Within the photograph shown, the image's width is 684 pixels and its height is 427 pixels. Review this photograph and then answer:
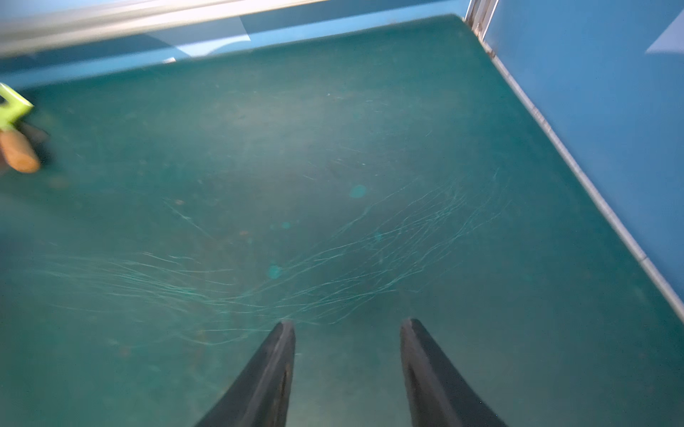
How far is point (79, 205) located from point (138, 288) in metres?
0.156

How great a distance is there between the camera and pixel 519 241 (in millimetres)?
241

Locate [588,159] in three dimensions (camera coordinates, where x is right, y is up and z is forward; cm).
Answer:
(30.0, 4.9, 29.0)

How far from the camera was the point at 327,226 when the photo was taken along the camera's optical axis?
26.4 cm

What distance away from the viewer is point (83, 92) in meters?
0.416

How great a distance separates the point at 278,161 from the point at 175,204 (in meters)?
0.132

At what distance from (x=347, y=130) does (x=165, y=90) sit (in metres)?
0.323

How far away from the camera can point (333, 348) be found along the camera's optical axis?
0.208m

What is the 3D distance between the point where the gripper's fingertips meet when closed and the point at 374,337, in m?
0.133

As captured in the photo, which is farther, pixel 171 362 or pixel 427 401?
pixel 171 362

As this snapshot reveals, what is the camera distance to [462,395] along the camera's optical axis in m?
0.062

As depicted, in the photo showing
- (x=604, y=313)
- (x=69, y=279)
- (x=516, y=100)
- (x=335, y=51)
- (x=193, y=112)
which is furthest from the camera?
(x=335, y=51)

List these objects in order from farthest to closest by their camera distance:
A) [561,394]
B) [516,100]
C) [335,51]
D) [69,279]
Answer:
[335,51], [516,100], [69,279], [561,394]

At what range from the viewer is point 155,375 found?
0.207m

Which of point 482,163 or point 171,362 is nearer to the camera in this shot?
point 171,362

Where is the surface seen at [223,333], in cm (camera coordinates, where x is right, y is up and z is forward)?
(-10.8, -11.1, 21.9)

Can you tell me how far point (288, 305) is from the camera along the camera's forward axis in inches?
8.97

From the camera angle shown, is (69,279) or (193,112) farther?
(193,112)

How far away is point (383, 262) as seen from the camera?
9.49 inches

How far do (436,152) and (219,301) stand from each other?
28.9 centimetres

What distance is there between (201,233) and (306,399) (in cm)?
19.0

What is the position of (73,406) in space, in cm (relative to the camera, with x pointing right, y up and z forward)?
(-22.3, -15.9, 20.1)

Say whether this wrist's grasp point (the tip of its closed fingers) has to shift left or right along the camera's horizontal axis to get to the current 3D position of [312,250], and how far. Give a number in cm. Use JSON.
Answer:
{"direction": "left", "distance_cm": 3.1}

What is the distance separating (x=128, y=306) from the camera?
23.6 centimetres

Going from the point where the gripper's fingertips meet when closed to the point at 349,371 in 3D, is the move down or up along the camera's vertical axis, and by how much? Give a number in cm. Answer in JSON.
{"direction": "down", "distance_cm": 8.0}

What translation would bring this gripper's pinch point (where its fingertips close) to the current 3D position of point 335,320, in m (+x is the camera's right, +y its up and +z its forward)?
(-0.006, -0.049, 0.124)

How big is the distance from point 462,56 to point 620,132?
0.229 meters
